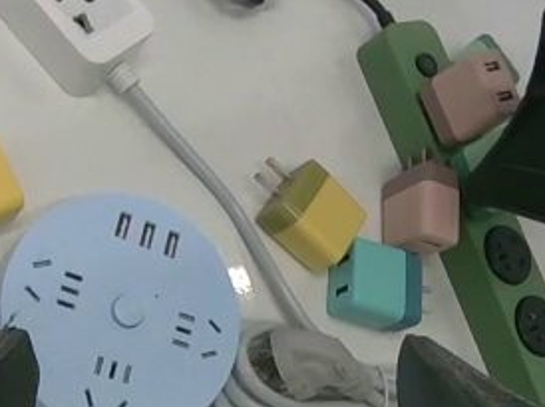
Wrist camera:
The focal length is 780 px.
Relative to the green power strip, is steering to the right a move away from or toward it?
Toward
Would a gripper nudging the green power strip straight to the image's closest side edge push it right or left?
Right
